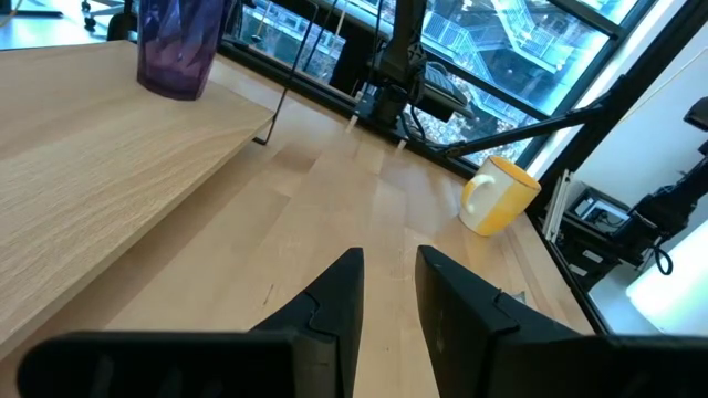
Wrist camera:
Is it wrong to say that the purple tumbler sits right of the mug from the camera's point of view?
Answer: yes
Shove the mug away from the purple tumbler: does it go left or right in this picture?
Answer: right
